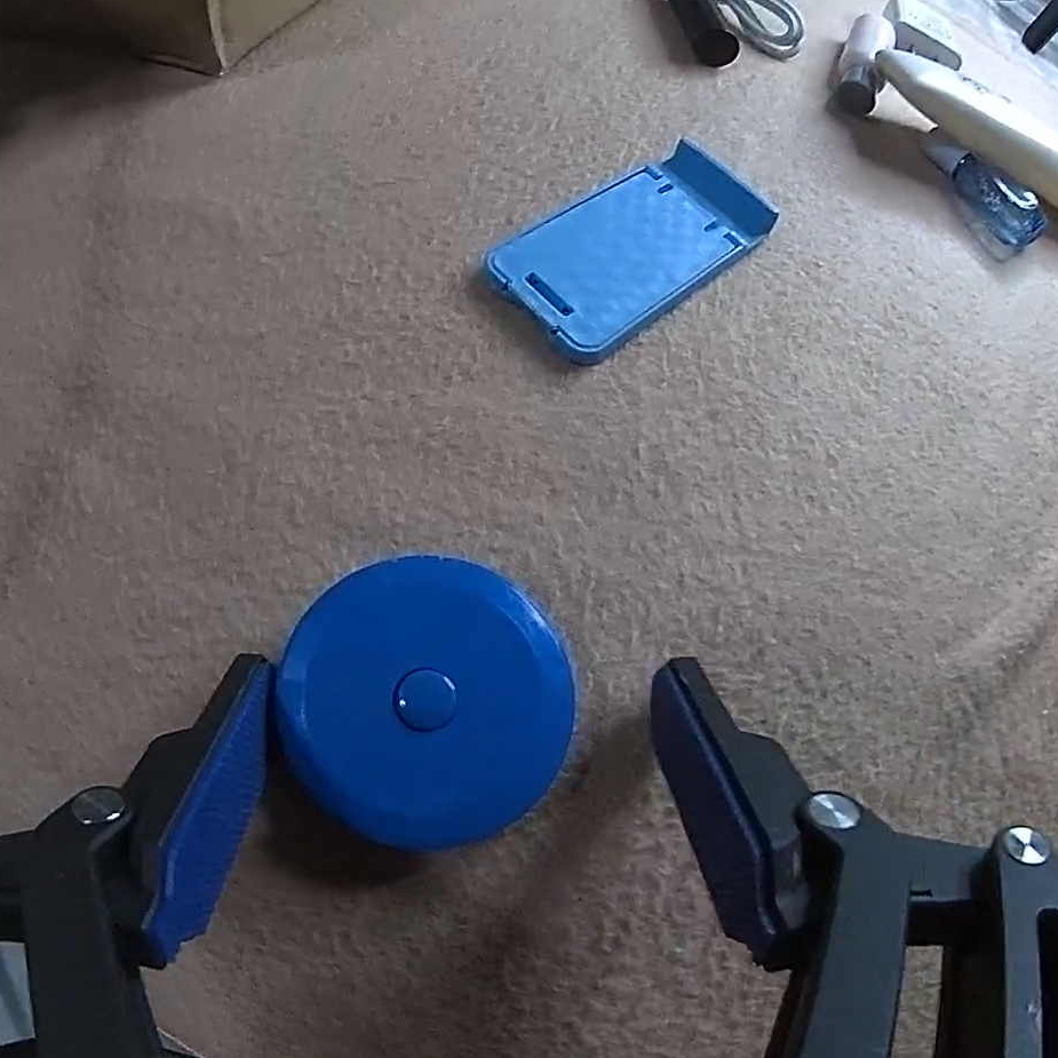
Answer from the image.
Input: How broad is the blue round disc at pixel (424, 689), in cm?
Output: ~5 centimetres
